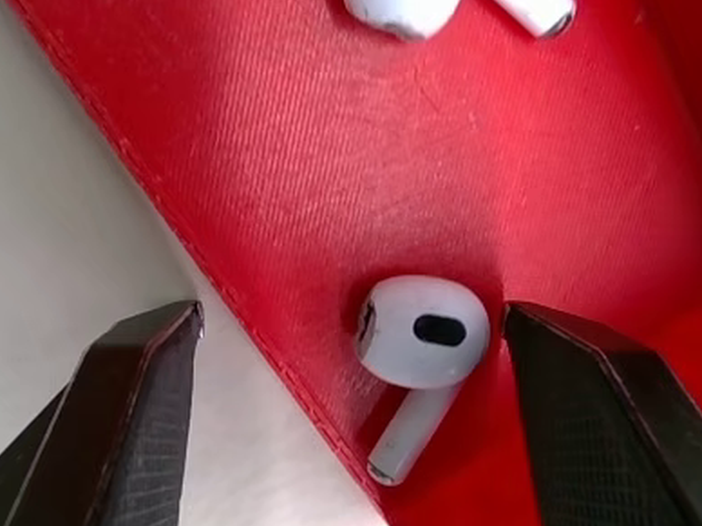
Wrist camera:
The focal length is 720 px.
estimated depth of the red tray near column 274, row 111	10 cm
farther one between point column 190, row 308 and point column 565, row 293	Point column 565, row 293
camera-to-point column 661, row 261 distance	12 cm
